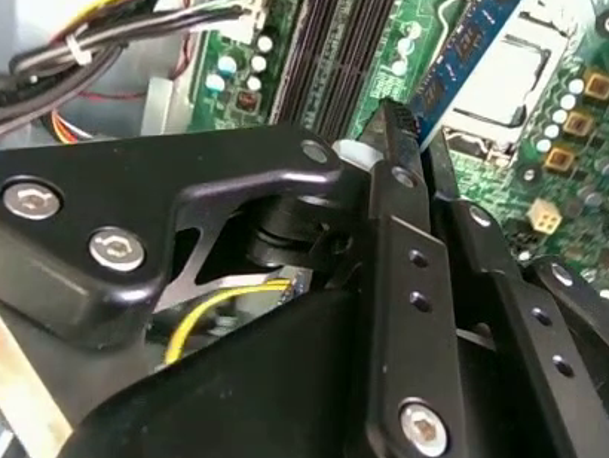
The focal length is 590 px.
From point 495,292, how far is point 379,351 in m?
0.034

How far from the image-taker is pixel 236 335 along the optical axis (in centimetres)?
7.8

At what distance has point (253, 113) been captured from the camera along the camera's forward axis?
0.255 meters

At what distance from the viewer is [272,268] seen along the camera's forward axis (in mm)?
116

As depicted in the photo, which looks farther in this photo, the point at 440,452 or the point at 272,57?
the point at 272,57

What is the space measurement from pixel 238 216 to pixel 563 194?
20.8cm

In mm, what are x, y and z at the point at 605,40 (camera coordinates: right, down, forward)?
(125, -78, 229)

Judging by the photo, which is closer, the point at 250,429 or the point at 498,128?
the point at 250,429

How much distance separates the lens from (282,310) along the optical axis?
8.5 cm

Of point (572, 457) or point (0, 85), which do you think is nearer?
point (572, 457)

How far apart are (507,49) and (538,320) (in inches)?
6.58

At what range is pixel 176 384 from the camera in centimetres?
6.8

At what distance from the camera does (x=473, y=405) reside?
0.265 ft

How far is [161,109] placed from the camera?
27.0cm

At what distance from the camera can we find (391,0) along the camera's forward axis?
0.225 m

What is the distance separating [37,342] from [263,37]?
18.0 centimetres

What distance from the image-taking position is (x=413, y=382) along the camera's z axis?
0.233 feet

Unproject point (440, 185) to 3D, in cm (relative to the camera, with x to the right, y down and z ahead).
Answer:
(3.2, -1.0, 13.6)

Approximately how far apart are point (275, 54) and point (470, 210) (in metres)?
0.145

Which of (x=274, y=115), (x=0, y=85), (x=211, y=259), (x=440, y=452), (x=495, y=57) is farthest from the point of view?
(x=274, y=115)

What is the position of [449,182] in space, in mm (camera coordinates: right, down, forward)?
(35, -11, 138)

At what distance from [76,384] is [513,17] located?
0.395 feet

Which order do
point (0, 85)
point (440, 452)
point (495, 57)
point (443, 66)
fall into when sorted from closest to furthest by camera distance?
point (440, 452) < point (443, 66) < point (0, 85) < point (495, 57)
